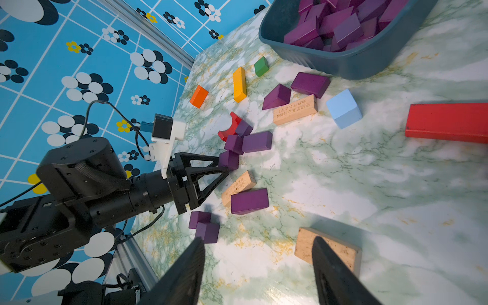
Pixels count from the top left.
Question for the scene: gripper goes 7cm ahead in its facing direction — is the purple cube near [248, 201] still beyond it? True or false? True
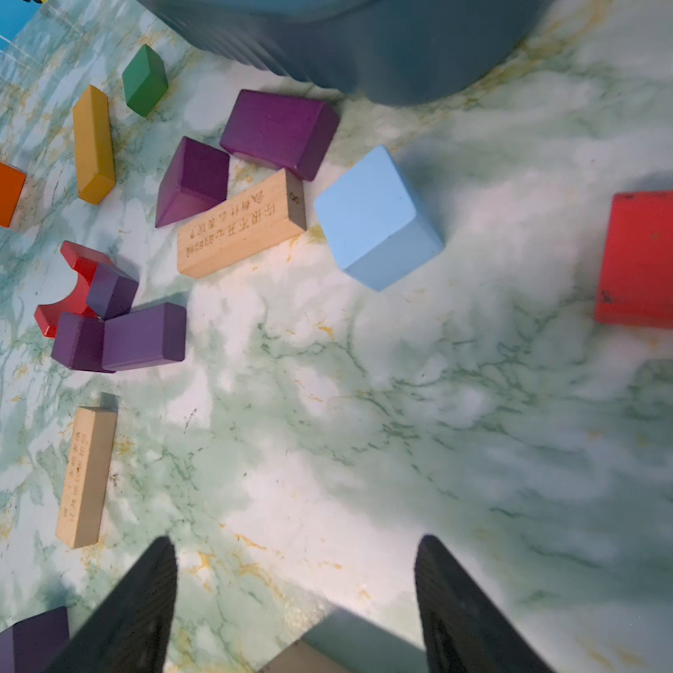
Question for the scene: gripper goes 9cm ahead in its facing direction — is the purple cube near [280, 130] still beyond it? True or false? True
